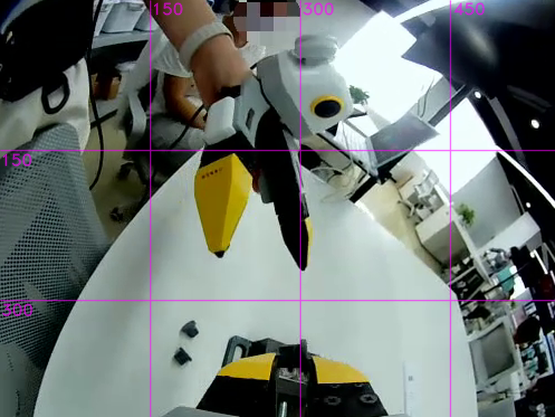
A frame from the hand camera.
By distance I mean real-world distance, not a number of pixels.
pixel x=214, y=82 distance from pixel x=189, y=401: 31.9 centimeters.
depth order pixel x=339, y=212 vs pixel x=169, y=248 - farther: Pixel x=339, y=212.
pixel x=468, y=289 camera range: 263.3 centimeters.
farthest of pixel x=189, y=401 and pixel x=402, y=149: Pixel x=402, y=149.
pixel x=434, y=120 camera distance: 67.1 centimeters.
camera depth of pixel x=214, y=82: 19.6 centimeters.
